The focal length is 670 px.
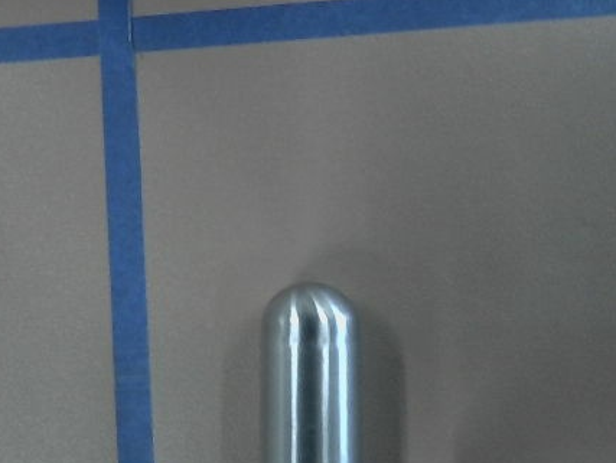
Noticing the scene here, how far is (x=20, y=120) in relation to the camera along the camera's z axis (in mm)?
181

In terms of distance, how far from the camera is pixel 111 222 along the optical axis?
0.591ft

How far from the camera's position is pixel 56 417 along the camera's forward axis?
18.0cm

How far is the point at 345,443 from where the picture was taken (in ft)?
0.543

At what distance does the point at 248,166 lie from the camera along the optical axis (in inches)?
7.06

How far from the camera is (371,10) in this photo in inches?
7.05

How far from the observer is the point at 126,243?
0.591 ft

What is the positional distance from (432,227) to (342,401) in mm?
50

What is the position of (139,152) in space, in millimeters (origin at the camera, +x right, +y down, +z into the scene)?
(-46, -22, 180)

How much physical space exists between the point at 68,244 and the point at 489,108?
0.118m

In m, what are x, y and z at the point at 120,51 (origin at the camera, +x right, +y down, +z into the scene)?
(-0.051, -0.049, 0.181)

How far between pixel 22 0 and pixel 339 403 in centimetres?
13.9

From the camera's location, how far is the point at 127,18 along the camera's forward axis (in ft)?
0.594

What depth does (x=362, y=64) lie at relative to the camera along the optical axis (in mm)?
179

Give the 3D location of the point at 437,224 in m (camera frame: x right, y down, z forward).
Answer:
(0.034, -0.002, 0.178)

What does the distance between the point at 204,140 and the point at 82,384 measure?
0.074 m

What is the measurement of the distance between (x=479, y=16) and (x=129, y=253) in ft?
0.367

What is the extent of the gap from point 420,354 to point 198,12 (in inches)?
4.28
